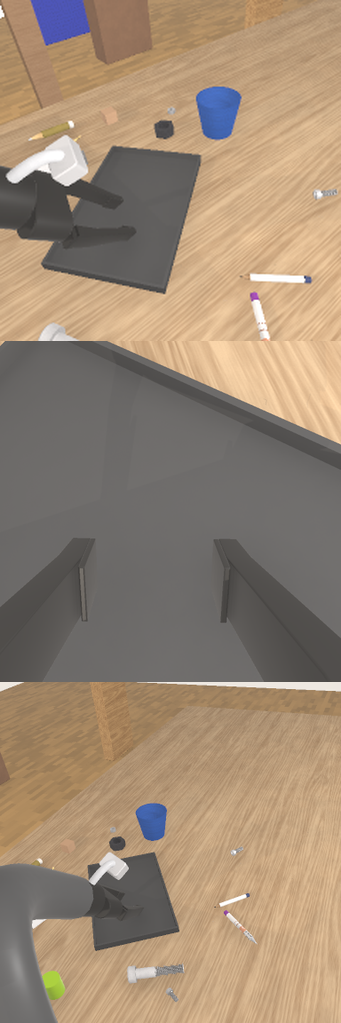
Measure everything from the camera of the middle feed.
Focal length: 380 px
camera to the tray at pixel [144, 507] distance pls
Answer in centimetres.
It's about 18.6 centimetres away.
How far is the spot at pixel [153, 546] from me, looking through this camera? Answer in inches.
It's roughly 7.0 inches from the lens.
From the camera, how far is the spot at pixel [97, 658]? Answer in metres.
I'd estimate 0.161 metres.
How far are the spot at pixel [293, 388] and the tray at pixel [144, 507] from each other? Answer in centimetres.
Approximately 10.0 centimetres.
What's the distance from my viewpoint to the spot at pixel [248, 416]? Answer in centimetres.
It's about 18.6 centimetres away.
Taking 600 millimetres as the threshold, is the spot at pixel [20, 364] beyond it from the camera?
no
